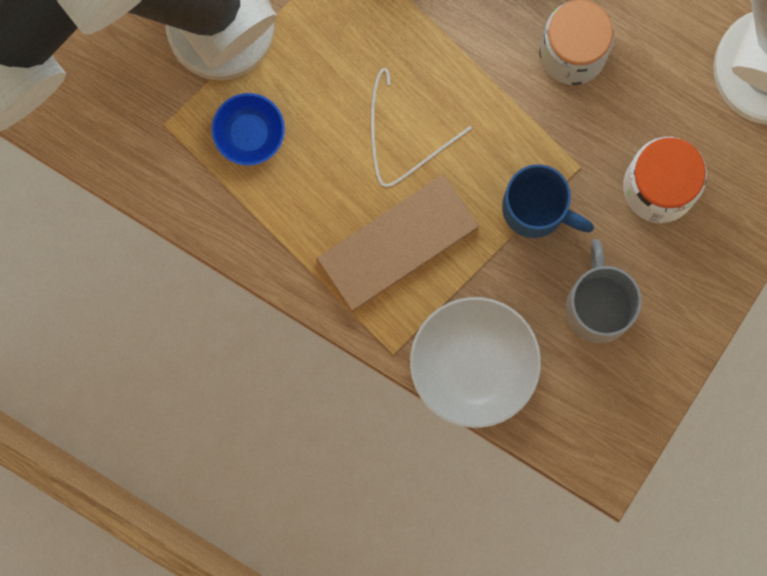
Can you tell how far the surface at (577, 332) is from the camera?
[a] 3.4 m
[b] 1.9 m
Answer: a
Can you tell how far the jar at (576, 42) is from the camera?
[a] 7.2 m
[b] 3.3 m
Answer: b
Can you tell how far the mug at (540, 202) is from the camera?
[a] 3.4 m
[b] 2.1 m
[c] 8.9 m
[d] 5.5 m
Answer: a
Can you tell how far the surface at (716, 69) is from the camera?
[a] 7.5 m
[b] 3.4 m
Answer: b
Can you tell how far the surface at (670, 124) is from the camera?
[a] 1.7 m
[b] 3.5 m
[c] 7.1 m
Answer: b
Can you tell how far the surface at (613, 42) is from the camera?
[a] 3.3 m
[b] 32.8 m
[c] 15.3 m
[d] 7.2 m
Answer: a
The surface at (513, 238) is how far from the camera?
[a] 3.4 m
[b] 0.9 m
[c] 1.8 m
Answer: a
